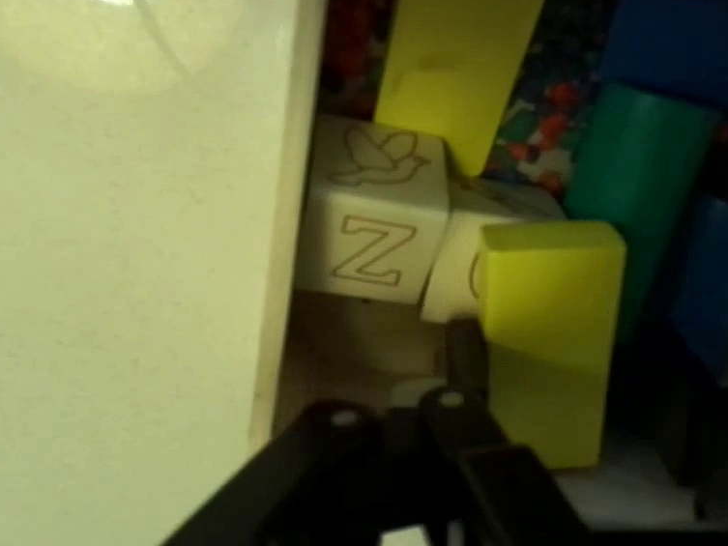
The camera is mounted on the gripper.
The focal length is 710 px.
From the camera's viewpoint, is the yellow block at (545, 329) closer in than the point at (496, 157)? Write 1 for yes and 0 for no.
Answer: 1
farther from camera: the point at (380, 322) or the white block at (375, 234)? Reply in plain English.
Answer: In this photo, of the point at (380, 322) and the white block at (375, 234), the more distant one is the point at (380, 322).
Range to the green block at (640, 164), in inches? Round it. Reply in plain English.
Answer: The green block at (640, 164) sits 6 inches from the camera.
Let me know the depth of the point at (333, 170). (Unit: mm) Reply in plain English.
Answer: From the lens, the point at (333, 170) is about 151 millimeters away.
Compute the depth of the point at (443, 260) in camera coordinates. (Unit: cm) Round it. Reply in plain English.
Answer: Relative to the camera, the point at (443, 260) sits at a depth of 15 centimeters.
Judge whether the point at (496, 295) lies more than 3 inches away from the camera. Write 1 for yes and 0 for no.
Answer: 1
